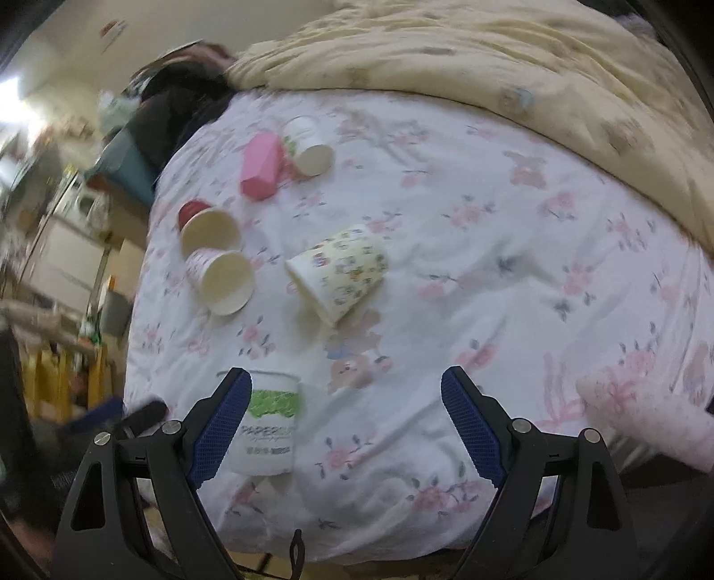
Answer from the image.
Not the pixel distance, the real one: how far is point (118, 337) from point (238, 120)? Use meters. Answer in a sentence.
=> The distance is about 1.515 m.
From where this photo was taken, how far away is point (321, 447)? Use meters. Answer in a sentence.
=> That's 0.199 m.
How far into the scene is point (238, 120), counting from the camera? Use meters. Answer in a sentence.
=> The camera is 0.552 m from point (238, 120).
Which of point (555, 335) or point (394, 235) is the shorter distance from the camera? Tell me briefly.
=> Point (555, 335), by the look of it.
